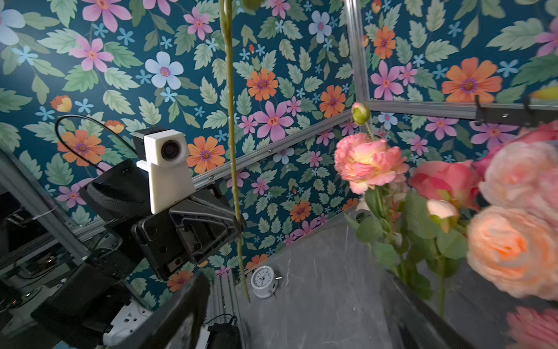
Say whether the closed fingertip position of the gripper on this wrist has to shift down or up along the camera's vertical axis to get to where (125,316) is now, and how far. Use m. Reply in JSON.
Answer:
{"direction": "down", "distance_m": 0.168}

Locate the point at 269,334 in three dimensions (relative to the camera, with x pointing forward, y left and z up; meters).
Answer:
(0.559, 0.052, -0.438)

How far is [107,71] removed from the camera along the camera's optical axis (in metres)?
0.48

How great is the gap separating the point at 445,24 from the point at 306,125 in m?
0.45

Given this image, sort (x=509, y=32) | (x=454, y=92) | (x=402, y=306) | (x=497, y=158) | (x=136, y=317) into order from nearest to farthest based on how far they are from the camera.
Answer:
(x=402, y=306) < (x=497, y=158) < (x=136, y=317) < (x=509, y=32) < (x=454, y=92)

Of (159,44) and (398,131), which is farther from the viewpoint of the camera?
(398,131)

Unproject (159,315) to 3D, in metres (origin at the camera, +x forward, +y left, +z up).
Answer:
(0.072, 0.048, -0.050)

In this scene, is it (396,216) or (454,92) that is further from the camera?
(454,92)

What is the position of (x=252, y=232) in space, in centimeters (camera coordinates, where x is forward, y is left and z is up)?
(79.2, 14.3, -23.5)

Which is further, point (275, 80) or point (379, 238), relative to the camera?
point (275, 80)

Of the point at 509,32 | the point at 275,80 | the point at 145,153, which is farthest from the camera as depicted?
the point at 275,80

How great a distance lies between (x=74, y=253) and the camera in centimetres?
55.4

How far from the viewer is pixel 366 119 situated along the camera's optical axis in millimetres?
298

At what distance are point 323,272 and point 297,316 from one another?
153 mm

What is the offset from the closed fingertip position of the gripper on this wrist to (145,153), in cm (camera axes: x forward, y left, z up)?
(10.8, 14.9, 6.7)

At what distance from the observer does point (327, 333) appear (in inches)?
20.48

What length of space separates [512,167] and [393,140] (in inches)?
22.44

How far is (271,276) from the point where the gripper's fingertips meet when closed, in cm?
64.0

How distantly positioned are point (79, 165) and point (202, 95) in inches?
14.23

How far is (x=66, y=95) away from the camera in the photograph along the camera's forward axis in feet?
1.53

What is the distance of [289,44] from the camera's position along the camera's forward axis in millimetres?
639

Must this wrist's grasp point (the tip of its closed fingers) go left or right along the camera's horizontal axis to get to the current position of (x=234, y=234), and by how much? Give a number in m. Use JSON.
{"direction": "left", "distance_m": 0.052}

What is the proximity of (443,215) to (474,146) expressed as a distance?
0.46 meters

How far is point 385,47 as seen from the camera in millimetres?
632

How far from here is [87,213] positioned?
0.55m

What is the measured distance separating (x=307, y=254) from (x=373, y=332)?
0.31 metres

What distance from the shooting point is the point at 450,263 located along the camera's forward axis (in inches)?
9.75
